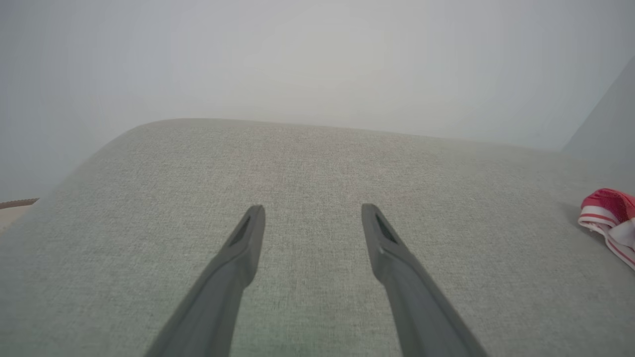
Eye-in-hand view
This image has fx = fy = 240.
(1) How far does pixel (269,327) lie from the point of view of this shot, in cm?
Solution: Close to 14.8 centimeters.
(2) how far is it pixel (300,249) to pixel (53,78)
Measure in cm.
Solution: Just about 74.7 centimeters.
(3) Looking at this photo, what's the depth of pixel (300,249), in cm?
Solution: I'd estimate 19.0 centimeters.
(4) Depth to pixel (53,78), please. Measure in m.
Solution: 0.516 meters.
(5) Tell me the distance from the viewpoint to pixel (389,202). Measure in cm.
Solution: Roughly 23.7 centimeters from the viewpoint.
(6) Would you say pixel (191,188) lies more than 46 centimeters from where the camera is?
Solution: no
